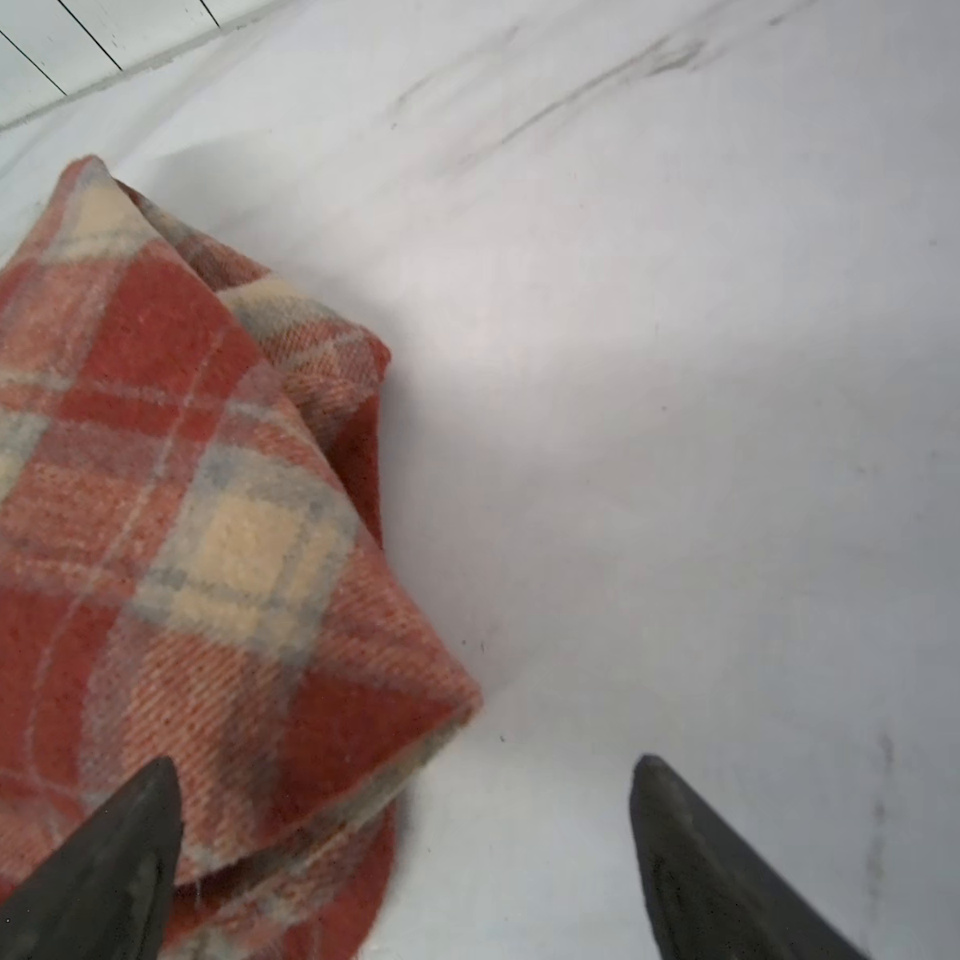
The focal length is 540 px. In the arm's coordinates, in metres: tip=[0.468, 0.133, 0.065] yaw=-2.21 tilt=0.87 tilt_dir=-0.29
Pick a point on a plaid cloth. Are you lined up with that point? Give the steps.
Plaid cloth: pixel (86, 582)
Where the gripper would land if lowered vertically: (478, 755)
Gap right in the image ≈ -0.086 m
Gap up in the image ≈ 0.038 m
Image right, in the arm's axes = (cos(yaw), sin(yaw)) = (cos(-2.21), sin(-2.21)) = (-0.597, -0.803)
Image up, in the arm's axes = (-sin(yaw), cos(yaw)) = (0.803, -0.597)
Move = gap right · image right + gap up · image up = -0.086 · (-0.597, -0.803) + 0.038 · (0.803, -0.597) = (0.082, 0.046) m
Target = tip + move = (0.468, 0.133) + (0.082, 0.046) = (0.550, 0.179) m
Length of the move = √(0.082² + 0.046²) = 0.094 m
Lined up (within 0.02 m)? 0.094 ≥ 0.02, so no
